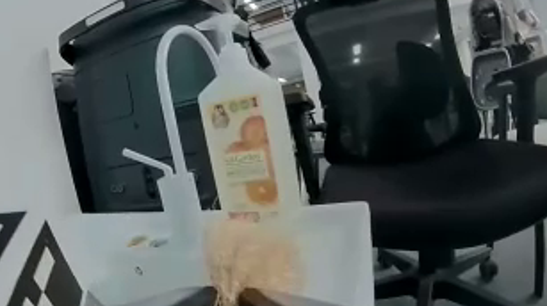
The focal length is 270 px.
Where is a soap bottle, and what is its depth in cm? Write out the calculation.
Location: (241, 104)
Endpoints: (203, 126), (285, 109)
Span in the image = sqrt((285 - 203)^2 + (126 - 109)^2) = 84 px
Actual span ≈ 10.2 cm
Distance from the camera = focal length * actual span / span in the image = 270 * 10.2 / 84 = 32.8 cm
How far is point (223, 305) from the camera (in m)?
0.100
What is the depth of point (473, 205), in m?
0.354
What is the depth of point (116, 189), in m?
0.735
